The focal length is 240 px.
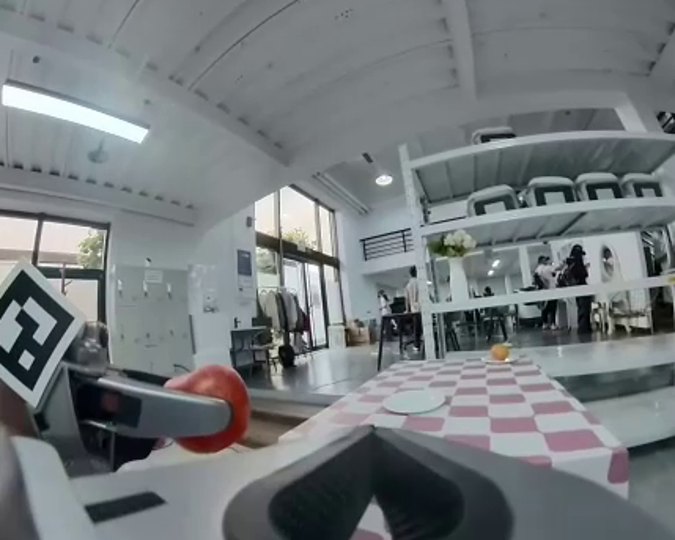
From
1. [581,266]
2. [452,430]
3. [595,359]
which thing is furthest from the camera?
[581,266]

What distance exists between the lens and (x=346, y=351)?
4.709 metres

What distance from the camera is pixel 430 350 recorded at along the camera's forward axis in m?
1.113

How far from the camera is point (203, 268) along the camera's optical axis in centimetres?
327.6

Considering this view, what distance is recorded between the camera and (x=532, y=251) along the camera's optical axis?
5.345 m

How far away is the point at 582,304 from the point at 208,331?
21.112 ft

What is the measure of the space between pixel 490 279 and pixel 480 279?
0.921 feet

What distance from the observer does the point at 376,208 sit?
7.446 meters

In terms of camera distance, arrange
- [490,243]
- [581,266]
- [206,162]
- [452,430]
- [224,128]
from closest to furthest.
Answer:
[452,430] → [490,243] → [224,128] → [206,162] → [581,266]

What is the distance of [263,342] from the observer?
3.865m

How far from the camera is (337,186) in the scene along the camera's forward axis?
19.851 feet

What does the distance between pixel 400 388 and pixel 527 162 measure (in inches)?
62.32

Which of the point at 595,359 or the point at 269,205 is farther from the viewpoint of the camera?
the point at 269,205

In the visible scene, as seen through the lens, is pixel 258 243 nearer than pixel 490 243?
No

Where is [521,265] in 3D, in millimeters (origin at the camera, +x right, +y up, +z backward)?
(5079, 318, -5476)

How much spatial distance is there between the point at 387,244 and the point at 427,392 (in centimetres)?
676.3

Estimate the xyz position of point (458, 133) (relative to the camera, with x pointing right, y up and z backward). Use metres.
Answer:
(2.379, 2.980, -4.376)

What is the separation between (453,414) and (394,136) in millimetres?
2319

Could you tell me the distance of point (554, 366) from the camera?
828 millimetres

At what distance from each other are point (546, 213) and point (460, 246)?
488 mm

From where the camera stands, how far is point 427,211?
5.974 feet

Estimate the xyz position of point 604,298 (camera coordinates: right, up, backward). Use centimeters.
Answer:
(477.5, -27.9, -266.6)

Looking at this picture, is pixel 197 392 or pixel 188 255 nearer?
pixel 197 392
